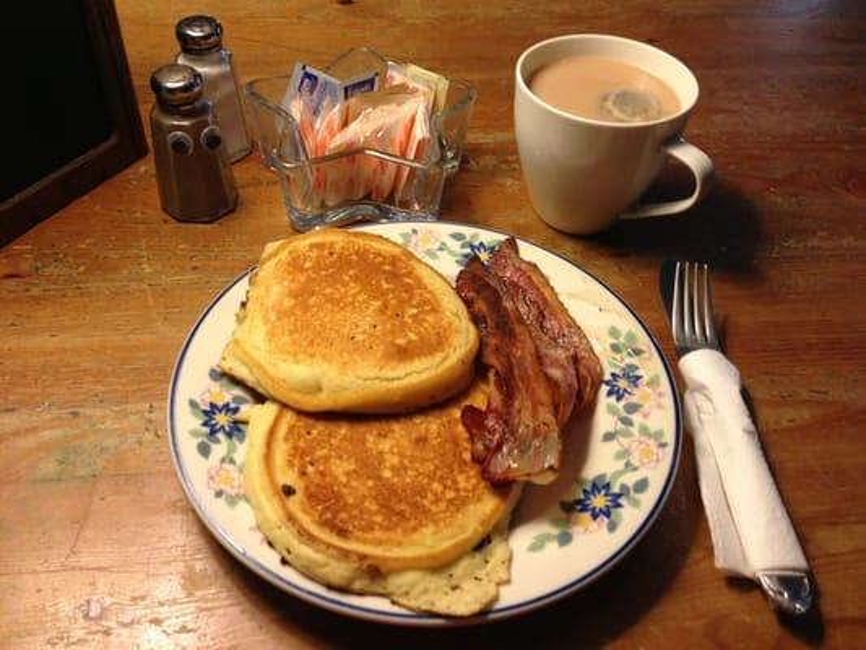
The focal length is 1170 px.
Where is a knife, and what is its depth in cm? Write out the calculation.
Location: (731, 475)
Edges: (663, 264), (787, 611)
Apparent span = sqrt((787 - 663)^2 + (611 - 264)^2) = 368 px
True span: about 17.6 cm
Depth = focal length * true span / apparent span = 1170 * 17.6 / 368 = 56.0 cm
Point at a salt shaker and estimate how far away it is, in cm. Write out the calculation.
Location: (189, 148)
Edges: (171, 65), (205, 221)
Apparent span = sqrt((205 - 171)^2 + (221 - 65)^2) = 160 px
True span: about 9.3 cm
Depth = focal length * true span / apparent span = 1170 * 9.3 / 160 = 68.0 cm
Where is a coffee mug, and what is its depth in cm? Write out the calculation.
Location: (601, 150)
Edges: (553, 39), (637, 216)
Apparent span = sqrt((637 - 553)^2 + (216 - 39)^2) = 196 px
True span: about 11.3 cm
Depth = focal length * true span / apparent span = 1170 * 11.3 / 196 = 67.5 cm
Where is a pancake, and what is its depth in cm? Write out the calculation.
Location: (381, 504)
Edges: (247, 449), (507, 556)
Apparent span = sqrt((507 - 247)^2 + (556 - 449)^2) = 281 px
True span: about 12.6 cm
Depth = focal length * true span / apparent span = 1170 * 12.6 / 281 = 52.5 cm
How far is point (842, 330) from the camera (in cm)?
67.4
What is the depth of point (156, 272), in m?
0.676
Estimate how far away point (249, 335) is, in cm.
57.3
